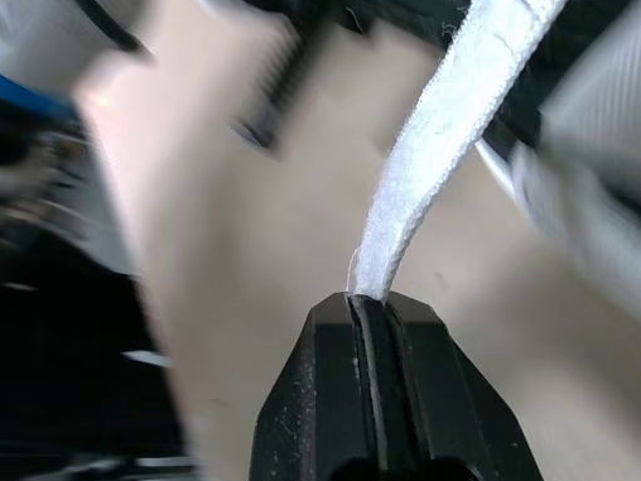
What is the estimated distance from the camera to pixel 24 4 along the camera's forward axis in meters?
0.168

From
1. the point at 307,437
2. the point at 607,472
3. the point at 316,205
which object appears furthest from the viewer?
the point at 316,205

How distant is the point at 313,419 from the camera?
59mm

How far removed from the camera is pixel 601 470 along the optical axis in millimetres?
111

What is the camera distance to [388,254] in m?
0.083

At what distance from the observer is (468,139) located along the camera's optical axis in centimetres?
7.1

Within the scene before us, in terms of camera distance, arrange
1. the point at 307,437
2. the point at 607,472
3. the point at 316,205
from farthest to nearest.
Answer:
the point at 316,205 → the point at 607,472 → the point at 307,437

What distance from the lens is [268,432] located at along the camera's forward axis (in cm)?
6.2

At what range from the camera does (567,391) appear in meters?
0.120

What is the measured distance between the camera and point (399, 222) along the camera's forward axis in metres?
0.080

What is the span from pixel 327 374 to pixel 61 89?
18.6 centimetres

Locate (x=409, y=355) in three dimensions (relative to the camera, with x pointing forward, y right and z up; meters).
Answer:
(0.067, 0.012, -0.016)

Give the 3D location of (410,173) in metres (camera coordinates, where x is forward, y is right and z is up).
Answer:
(0.078, 0.014, 0.010)

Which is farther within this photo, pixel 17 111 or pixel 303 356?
pixel 17 111

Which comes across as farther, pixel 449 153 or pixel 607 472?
pixel 607 472

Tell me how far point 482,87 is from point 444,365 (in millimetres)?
39

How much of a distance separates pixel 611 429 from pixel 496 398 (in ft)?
0.222

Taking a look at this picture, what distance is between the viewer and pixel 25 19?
17.1 centimetres

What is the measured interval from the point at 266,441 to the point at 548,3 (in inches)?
2.57

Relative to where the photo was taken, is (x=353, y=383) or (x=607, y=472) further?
(x=607, y=472)

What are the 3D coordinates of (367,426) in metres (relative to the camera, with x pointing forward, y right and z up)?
(0.059, 0.006, -0.023)

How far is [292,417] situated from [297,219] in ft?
0.463

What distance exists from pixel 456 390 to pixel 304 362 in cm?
2.1
